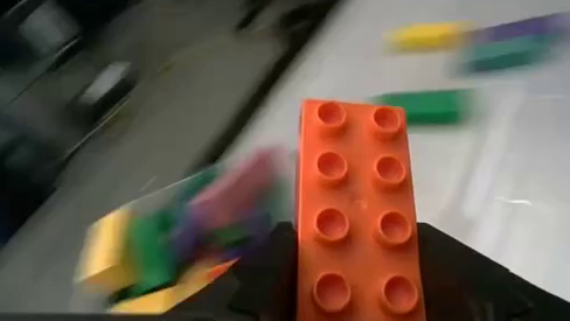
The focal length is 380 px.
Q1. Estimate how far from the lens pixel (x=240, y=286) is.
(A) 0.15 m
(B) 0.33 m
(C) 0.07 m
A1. (C)

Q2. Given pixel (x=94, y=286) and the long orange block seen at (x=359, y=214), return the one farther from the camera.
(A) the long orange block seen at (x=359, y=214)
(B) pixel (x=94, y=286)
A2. (B)

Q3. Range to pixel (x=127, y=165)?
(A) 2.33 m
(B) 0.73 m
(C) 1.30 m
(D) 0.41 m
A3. (A)

